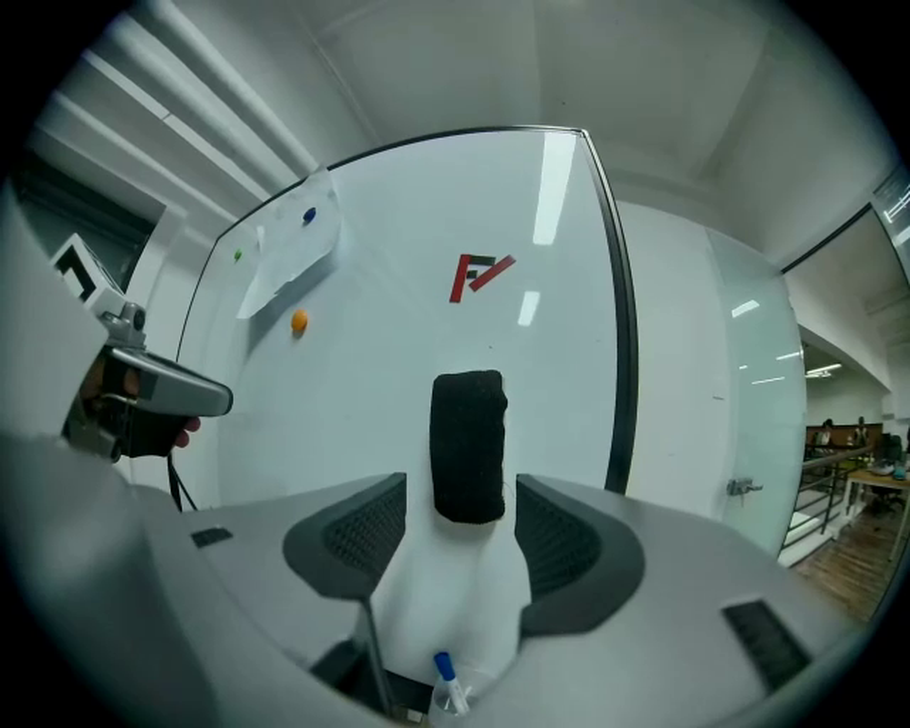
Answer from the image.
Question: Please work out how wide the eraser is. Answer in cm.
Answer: About 5.6 cm.

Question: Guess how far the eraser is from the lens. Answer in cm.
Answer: About 15.0 cm.

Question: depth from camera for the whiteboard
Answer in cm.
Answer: About 22.2 cm.

